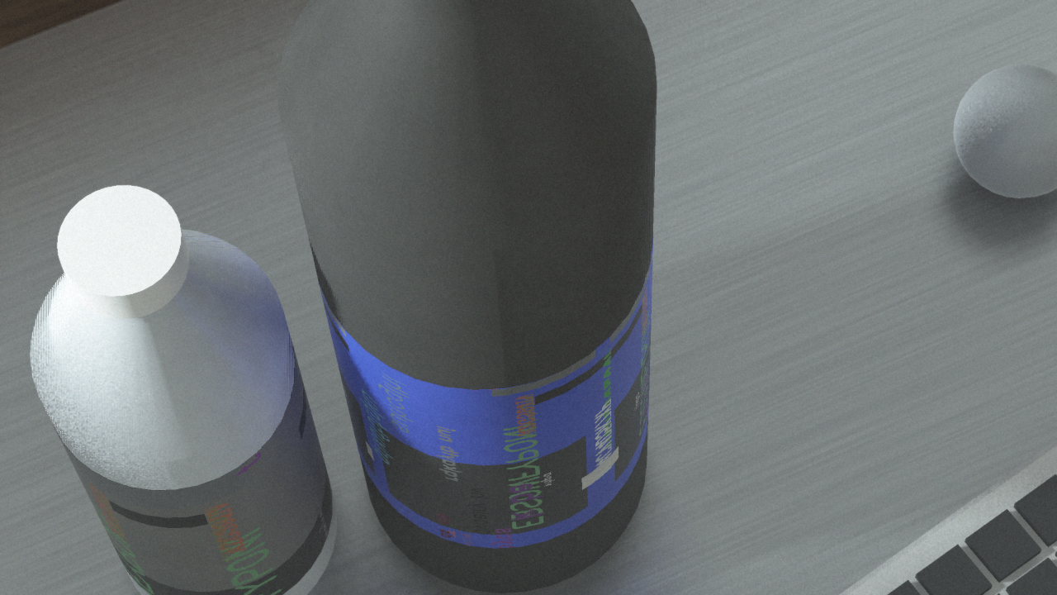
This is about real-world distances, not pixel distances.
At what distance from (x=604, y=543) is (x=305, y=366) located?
0.11m

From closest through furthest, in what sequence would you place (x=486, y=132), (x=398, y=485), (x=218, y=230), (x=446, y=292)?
(x=486, y=132) → (x=446, y=292) → (x=398, y=485) → (x=218, y=230)

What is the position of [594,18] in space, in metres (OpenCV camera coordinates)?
(0.015, -0.062, 0.583)

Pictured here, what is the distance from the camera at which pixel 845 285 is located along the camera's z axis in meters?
0.84

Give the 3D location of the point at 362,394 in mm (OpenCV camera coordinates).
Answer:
(-44, 26, 700)

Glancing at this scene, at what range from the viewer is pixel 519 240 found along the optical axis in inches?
23.17

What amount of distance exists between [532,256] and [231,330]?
104 mm

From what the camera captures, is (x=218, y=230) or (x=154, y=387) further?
(x=218, y=230)

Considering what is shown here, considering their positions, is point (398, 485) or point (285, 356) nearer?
point (285, 356)

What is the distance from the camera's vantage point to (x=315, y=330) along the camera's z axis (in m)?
0.84

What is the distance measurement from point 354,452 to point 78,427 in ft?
0.53

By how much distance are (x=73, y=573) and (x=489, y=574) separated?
13.0 centimetres

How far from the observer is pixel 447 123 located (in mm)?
569

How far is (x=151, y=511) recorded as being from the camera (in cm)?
70.5

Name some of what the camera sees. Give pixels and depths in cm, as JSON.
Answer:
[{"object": "bottle", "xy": [182, 404], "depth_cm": 66.3}]

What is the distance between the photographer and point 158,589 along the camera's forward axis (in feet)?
2.54

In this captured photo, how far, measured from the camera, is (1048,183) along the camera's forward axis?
827 millimetres

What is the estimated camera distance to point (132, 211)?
63.7 cm
